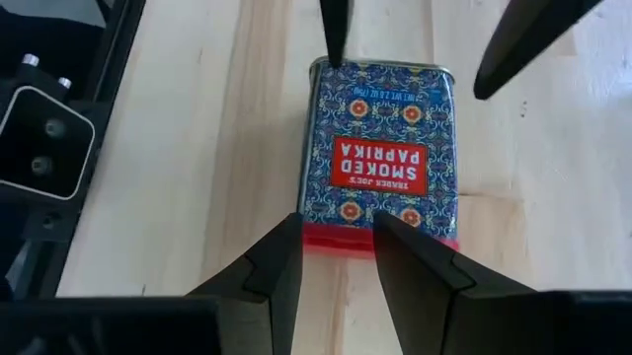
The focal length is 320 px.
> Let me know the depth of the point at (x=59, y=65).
About 19.2 centimeters
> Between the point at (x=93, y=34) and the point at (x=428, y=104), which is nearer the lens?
The point at (x=428, y=104)
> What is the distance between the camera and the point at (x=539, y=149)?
About 17.5 centimeters
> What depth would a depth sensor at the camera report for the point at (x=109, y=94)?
About 18.8 centimeters
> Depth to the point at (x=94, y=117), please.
About 18.0 centimeters
